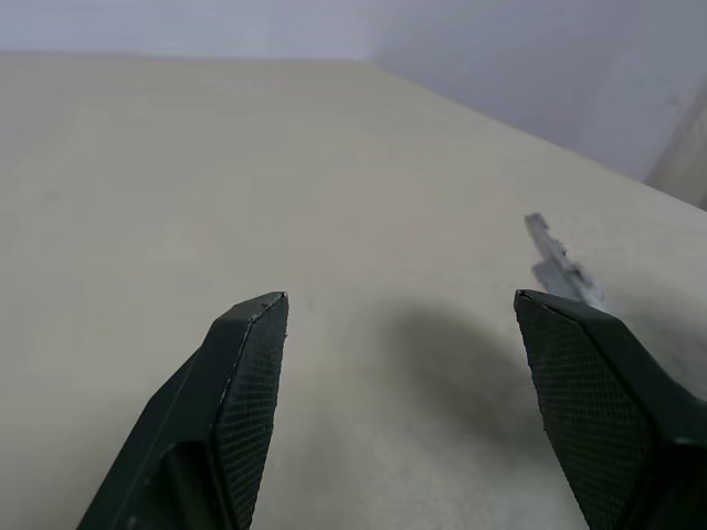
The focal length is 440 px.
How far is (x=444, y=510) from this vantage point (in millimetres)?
147

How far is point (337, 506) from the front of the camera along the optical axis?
0.138 metres

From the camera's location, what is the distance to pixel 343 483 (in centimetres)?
14.6

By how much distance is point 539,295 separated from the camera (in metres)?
0.097

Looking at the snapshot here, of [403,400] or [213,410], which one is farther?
[403,400]

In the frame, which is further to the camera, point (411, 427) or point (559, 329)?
point (411, 427)

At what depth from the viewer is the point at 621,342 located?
0.234 feet

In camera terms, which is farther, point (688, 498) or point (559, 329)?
point (559, 329)

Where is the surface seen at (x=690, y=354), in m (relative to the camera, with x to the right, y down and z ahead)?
(0.193, 0.051, 0.246)

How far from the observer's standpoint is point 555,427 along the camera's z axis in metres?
0.085

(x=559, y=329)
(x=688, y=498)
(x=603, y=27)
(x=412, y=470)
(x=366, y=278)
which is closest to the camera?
(x=688, y=498)

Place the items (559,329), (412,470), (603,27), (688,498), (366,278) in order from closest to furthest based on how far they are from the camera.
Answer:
(688,498), (559,329), (412,470), (366,278), (603,27)

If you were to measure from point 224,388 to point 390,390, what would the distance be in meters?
0.130

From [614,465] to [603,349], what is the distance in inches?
0.69

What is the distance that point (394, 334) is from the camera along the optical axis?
0.214 meters

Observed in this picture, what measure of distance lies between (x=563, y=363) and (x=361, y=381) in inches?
4.50

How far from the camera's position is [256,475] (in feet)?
0.251

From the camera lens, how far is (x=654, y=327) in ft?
0.859

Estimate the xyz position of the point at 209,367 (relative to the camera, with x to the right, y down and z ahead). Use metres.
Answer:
(-0.023, 0.016, 0.068)

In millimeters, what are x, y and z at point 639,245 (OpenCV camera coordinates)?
(240, -18, 363)

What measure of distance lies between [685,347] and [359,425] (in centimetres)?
21.1
